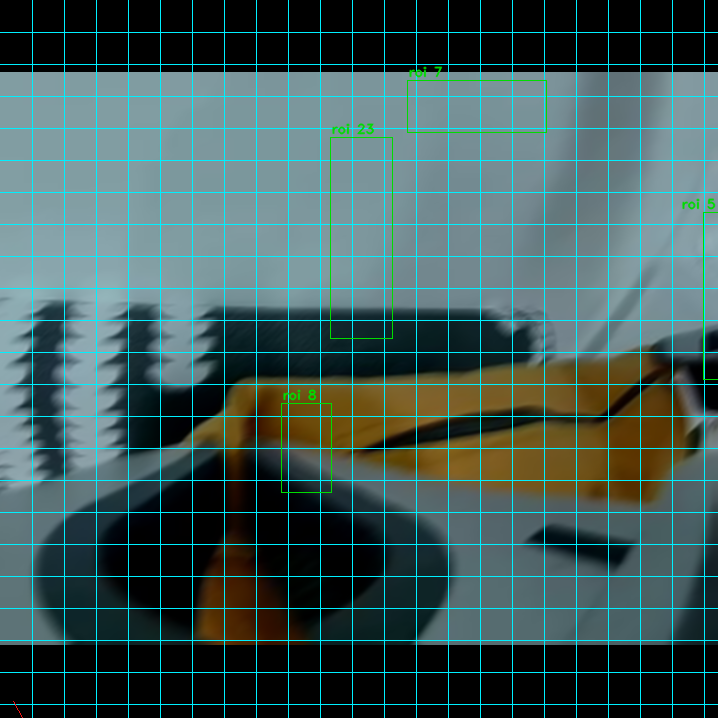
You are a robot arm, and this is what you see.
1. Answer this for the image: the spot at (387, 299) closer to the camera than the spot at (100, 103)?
No.
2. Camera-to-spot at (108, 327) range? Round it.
Roughly 8 in.
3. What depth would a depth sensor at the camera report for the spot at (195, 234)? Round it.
Roughly 8 in.
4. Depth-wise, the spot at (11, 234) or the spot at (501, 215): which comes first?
The spot at (11, 234).
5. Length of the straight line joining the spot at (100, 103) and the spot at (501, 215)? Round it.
Roughly 15 in.
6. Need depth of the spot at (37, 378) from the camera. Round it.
Roughly 6 in.
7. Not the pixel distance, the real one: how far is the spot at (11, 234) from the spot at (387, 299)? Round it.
Roughly 13 in.
